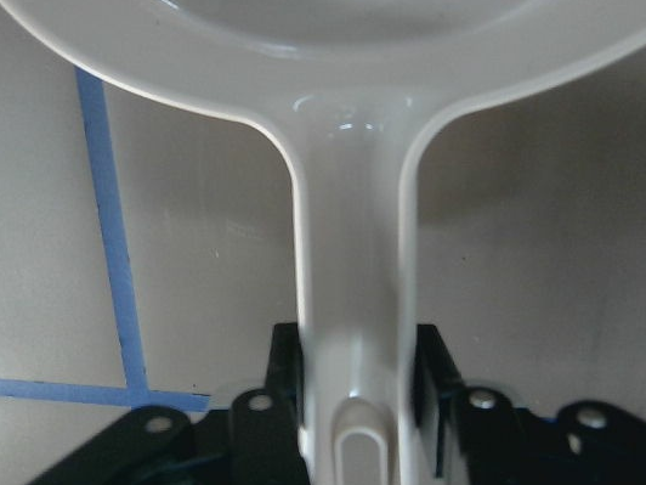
**Question:** what depth is point (x=244, y=219) at
Round it.
**Answer:** ~0.22 meters.

**Question:** Okay, point (x=409, y=94) versus point (x=585, y=483): which one's closer to the camera?
**Answer:** Point (x=585, y=483).

**Question:** Point (x=231, y=124): less than 0.5 meters from camera? (Y/N)
**Answer:** Y.

**Question:** So how far is point (x=435, y=199) from point (x=231, y=124)? Round it.
**Answer:** ~0.08 meters.

**Question:** If you stretched a string from point (x=244, y=219) straight to point (x=409, y=94), how long would it be? Round it.
**Answer:** ~0.09 meters.

**Question:** Is point (x=63, y=51) nearer the camera than point (x=435, y=199), or is it the reverse?
**Answer:** Point (x=63, y=51).

**Question:** Estimate the distance between the camera and point (x=287, y=326). Round it.
**Answer:** ~0.15 meters.

